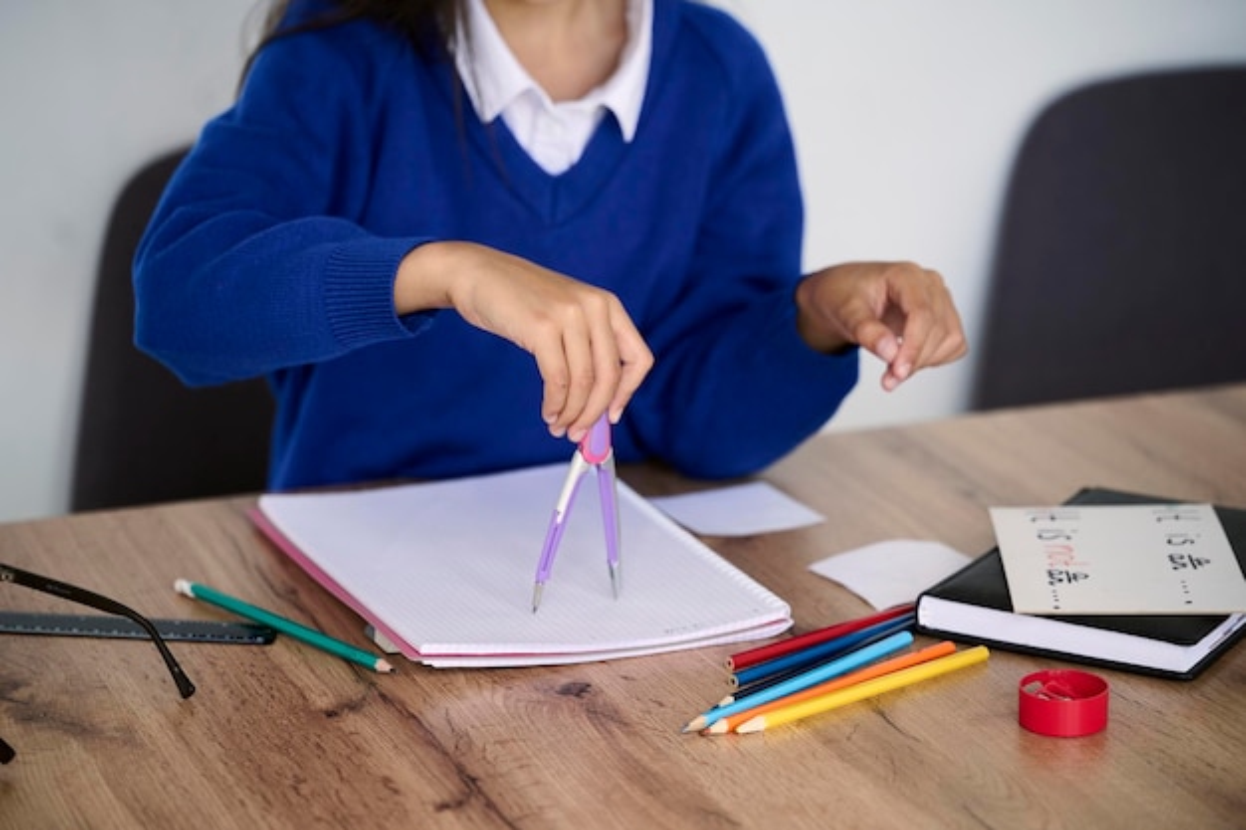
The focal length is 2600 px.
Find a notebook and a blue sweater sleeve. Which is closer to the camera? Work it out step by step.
Notebook: at (488, 572), depth: about 150.0 cm
Blue sweater sleeve: at (739, 297), depth: about 185.7 cm
Depths: 150.0 < 185.7
Closer to the camera: notebook
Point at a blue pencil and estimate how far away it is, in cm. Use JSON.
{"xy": [807, 679], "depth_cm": 136.6}
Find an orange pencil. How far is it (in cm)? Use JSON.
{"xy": [832, 685], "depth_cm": 136.3}
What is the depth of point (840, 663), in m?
1.380
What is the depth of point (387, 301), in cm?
146.4
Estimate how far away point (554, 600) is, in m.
1.466
